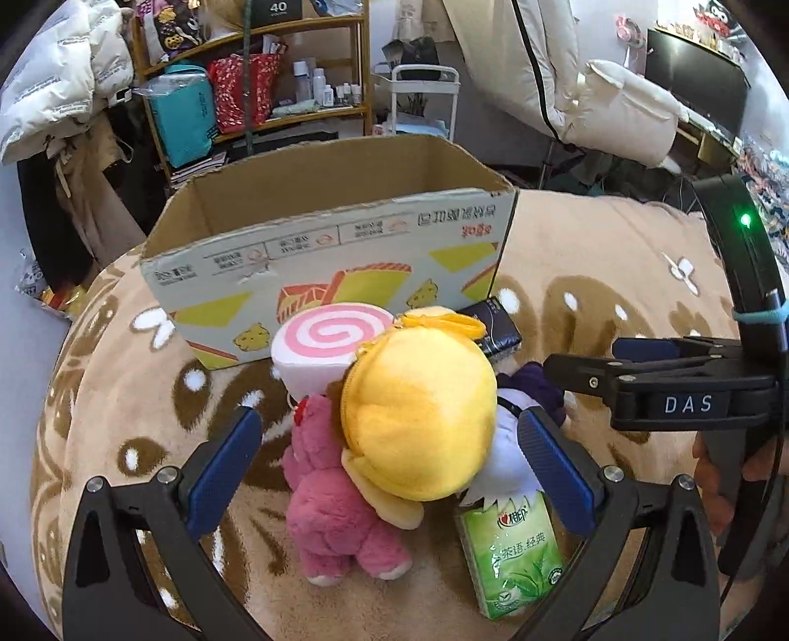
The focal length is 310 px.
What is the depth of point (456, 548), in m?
0.148
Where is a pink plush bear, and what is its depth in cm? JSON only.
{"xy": [336, 503], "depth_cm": 12.7}
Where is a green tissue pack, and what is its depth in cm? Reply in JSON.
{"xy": [513, 557], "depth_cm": 12.0}
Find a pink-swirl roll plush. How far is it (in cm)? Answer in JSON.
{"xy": [321, 345], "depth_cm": 16.9}
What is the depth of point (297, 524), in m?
0.123
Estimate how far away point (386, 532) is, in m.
0.129
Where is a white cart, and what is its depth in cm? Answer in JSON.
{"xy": [426, 86], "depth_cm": 62.8}
